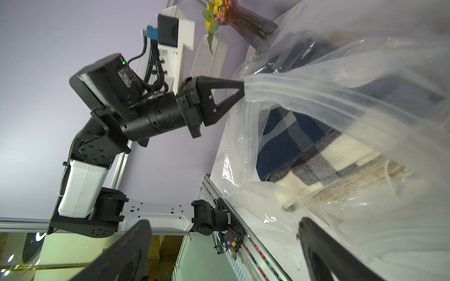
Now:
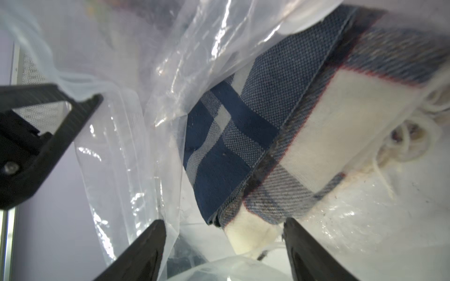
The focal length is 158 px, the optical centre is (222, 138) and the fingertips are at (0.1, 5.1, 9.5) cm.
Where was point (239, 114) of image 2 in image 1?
[302, 119]
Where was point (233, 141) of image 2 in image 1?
[294, 133]
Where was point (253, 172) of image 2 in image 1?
[302, 155]
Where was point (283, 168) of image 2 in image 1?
[321, 155]
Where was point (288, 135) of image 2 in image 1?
[330, 138]
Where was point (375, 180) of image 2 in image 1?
[387, 186]
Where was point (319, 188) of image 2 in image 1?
[340, 168]
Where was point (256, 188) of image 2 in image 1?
[301, 163]
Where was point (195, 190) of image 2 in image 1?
[257, 158]
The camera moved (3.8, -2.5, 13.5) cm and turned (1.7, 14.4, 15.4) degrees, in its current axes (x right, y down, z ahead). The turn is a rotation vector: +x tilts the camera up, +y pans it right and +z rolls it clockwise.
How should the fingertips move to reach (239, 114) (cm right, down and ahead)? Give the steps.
Match in image 1: (302, 119)
Lens distortion: small, but non-square pixels can throw off triangulation
Depth ≈ 15.9 cm
Right of the camera ≈ 1.8 cm
Down from the camera ≈ -2.2 cm
From the fingertips = (right, down, depth) − fingertips = (1.8, -2.2, 15.9) − (0.1, 5.1, 9.5) = (1.7, -7.3, 6.4) cm
Between the fingers? no
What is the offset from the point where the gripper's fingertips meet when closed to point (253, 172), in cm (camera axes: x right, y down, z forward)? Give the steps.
Match in image 1: (302, 155)
Lens distortion: small
With the camera's turn undone = (302, 155) rotated by (-1.7, -14.4, -15.4) degrees = (259, 143)
Shift in y = 143 − 172 = -29 px
Pixels from centre = 143 − 138 = 5 px
Depth = (focal length × move down − pixels from centre × move ahead) ÷ shift = (158 × (-2.5) − 5 × 13.5) ÷ (-29) = (-395 − 67.5) ÷ (-29) = -462.5 ÷ (-29) = 15.9 cm
Right of the camera = (x − centre x) × depth ÷ focal length = (253 − 222) × 15.9 ÷ 158 = 3.1 cm
Down from the camera = (y − centre y) × depth ÷ focal length = (172 − 138) × 15.9 ÷ 158 = 3.4 cm
From the fingertips = (right, down, depth) − fingertips = (3.1, 3.4, 15.9) − (0.1, 5.1, 9.5) = (3.0, -1.7, 6.4) cm
Between the fingers? no
